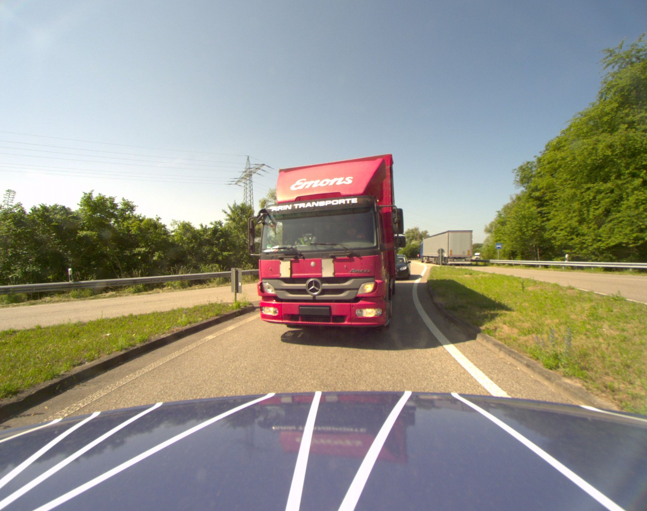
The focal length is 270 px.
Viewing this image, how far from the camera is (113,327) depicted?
6.21 m

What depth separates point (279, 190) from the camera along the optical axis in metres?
5.23

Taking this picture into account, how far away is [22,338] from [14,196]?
1375cm

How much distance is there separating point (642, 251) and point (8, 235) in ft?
153

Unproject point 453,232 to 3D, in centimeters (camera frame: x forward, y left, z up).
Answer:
(2910, -1403, 247)

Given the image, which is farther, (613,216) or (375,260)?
(613,216)

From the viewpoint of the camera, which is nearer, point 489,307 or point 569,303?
point 489,307

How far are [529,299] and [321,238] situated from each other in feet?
21.9

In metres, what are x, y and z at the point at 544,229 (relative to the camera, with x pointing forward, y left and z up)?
(38.26, -31.24, 3.66)

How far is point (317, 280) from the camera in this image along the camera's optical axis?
4216 mm

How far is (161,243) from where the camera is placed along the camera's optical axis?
19.2 m

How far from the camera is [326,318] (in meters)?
4.23

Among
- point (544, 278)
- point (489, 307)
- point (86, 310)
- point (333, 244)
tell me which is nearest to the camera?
point (333, 244)

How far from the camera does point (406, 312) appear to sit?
7393 millimetres

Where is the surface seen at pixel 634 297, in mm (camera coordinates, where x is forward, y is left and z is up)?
(8566, -9847, -1338)

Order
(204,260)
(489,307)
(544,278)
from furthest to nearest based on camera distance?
(204,260), (544,278), (489,307)

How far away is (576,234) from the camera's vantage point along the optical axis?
28610mm

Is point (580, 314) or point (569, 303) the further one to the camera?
point (569, 303)

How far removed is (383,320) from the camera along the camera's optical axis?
4.11 m

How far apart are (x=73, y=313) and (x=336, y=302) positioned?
9.72m

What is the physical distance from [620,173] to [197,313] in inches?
1242

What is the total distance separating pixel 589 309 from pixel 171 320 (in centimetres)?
1007

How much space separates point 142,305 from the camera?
9833 millimetres
